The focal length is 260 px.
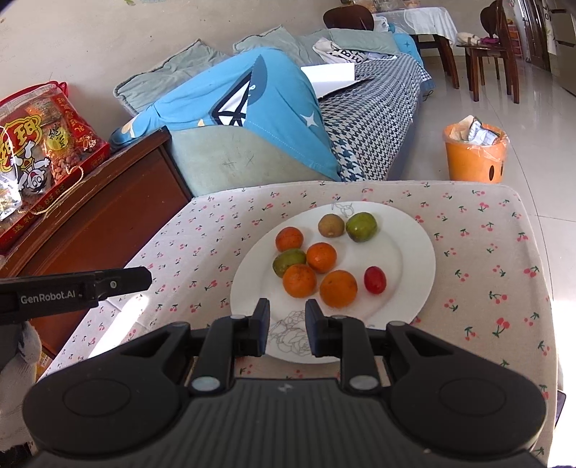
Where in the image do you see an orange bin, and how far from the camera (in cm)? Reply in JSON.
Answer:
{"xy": [475, 158], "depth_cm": 52.4}

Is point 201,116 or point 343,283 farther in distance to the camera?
point 201,116

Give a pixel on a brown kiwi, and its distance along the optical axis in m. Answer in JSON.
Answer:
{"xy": [330, 225], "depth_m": 0.288}

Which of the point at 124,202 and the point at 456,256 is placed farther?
the point at 124,202

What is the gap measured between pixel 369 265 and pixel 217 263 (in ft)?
0.65

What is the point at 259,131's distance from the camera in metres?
0.37

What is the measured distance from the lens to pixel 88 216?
374 mm

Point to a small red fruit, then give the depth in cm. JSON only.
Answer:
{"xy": [375, 279], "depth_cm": 21.5}

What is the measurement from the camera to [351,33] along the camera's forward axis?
4.201 feet

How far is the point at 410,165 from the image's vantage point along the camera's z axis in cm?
98.5

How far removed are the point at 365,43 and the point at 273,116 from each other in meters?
1.48

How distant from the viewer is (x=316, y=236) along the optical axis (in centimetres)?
30.7

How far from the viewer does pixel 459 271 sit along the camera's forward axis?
8.13 inches

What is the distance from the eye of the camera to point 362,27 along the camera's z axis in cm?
137.8

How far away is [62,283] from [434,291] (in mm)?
268

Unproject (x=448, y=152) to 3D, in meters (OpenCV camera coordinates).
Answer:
(0.450, -0.248, 0.609)

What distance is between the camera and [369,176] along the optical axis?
55.4 cm

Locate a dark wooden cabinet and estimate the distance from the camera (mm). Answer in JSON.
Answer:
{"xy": [108, 201], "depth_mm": 405}

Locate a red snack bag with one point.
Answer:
(39, 144)

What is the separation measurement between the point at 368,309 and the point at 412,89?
1301 millimetres

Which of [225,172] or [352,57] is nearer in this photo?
[225,172]

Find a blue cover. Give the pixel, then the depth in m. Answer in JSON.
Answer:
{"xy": [252, 104], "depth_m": 0.352}

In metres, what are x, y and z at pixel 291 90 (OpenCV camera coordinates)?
(0.010, -0.209, 0.328)
